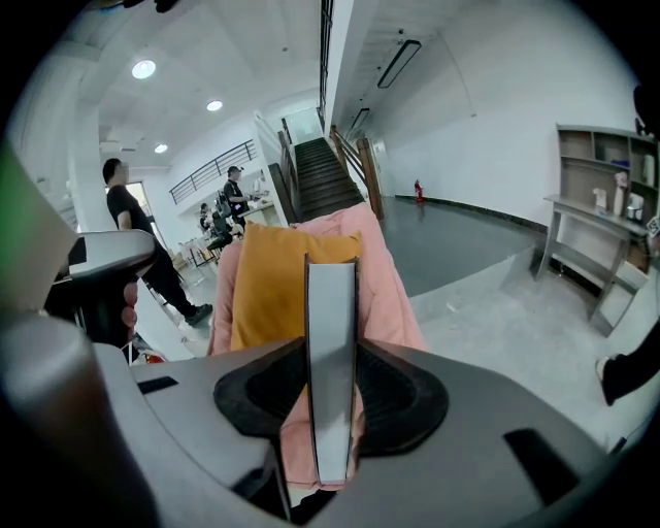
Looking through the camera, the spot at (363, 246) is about 45.6 cm away.
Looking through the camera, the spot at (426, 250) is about 128.3 cm away.
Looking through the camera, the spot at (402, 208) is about 278.5 cm away.
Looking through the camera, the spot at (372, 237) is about 45.8 cm away.
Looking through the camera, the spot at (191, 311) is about 118.7 cm away.
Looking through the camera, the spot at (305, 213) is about 292.3 cm away.
